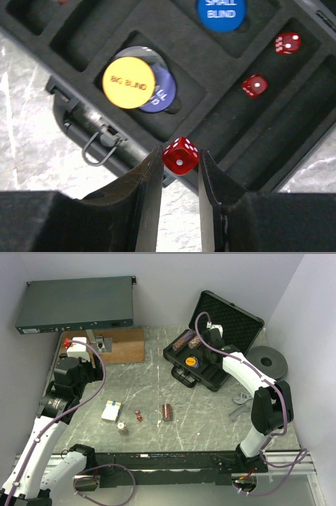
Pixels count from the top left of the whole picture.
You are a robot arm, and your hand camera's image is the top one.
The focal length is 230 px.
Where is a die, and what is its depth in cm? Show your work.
Pixel: (181, 158)
Endpoints: (168, 169), (193, 144)
Size in pixels = sqrt((193 - 168)^2 + (169 - 144)^2) = 35 px
True size: about 2.2 cm
Distance = focal length * true size / size in pixels = 230 * 2.2 / 35 = 14.5 cm
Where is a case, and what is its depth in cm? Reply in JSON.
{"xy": [173, 35], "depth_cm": 21.3}
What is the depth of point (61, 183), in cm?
28.0
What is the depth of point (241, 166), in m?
0.252
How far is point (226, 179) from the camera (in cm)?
9.2
